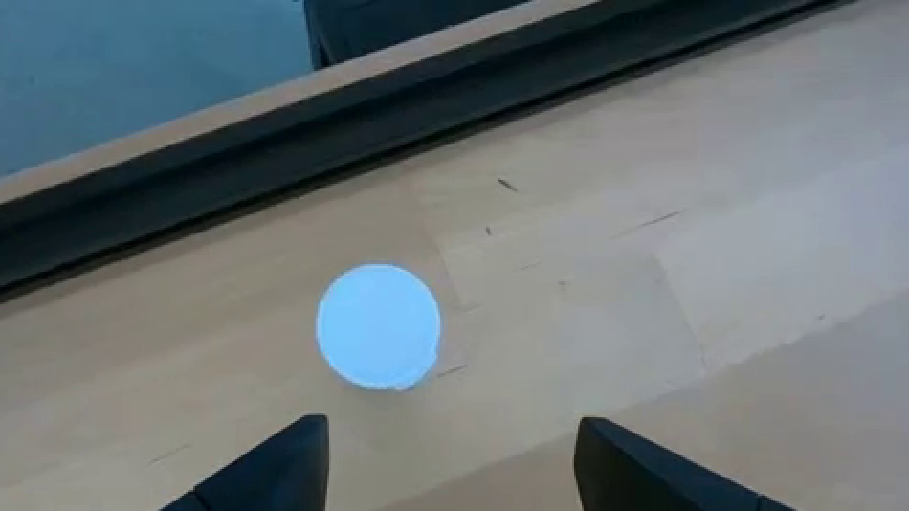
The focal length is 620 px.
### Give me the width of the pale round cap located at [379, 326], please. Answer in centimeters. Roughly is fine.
It's about 3 cm across.

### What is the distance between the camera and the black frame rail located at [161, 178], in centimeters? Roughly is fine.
About 18 cm from the camera.

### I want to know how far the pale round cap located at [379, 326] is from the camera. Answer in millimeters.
The depth is 130 mm.

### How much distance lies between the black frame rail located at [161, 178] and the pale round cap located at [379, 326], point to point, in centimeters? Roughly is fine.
Estimated: 9 cm.

